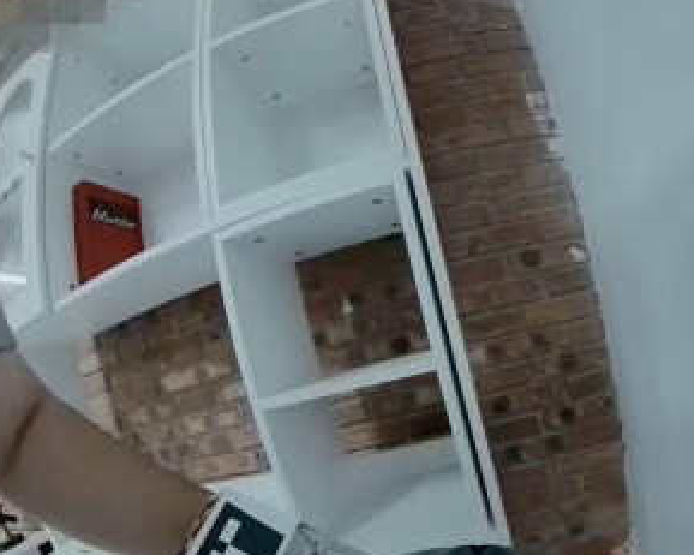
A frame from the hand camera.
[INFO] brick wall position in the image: (524,241)
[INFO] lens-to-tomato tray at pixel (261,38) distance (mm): No tomato tray visible
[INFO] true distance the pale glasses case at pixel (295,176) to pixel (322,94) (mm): Not in view
